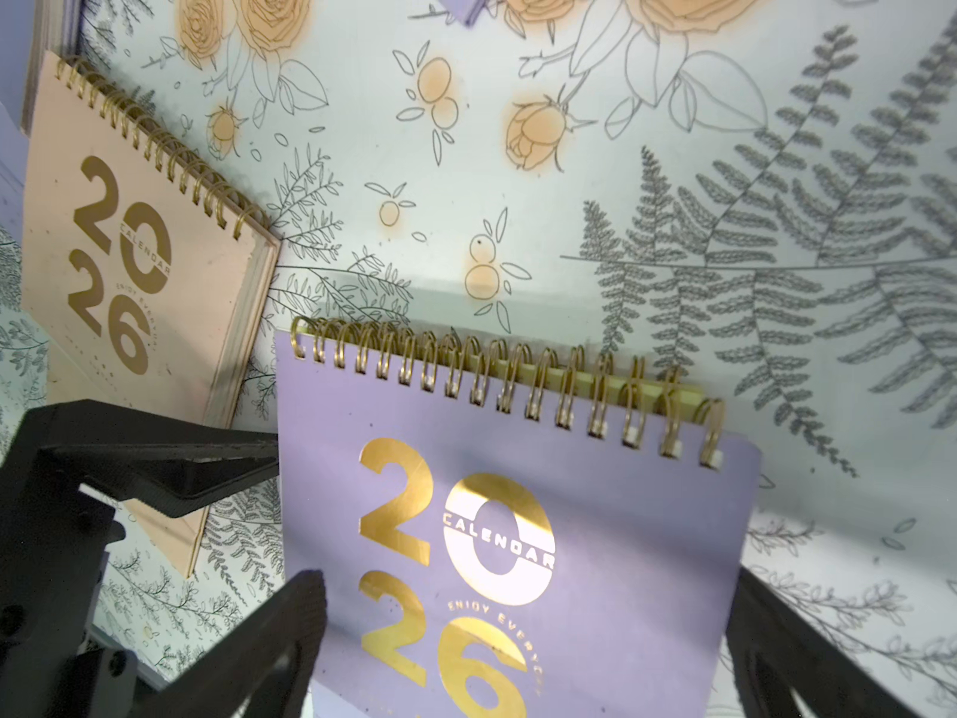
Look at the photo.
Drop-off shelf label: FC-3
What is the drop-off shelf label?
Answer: The drop-off shelf label is FC-3.
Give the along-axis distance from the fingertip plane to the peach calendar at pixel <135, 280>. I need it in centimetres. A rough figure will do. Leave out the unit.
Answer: 12
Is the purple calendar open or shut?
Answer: Shut, cover showing
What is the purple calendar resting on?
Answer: The purple calendar is on a white surface printed with flowers and fern leaves.
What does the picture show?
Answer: A black gripper is at a purple spiral-bound 2026 calendar, with a peach one nearby, on a surface patterned with plants.
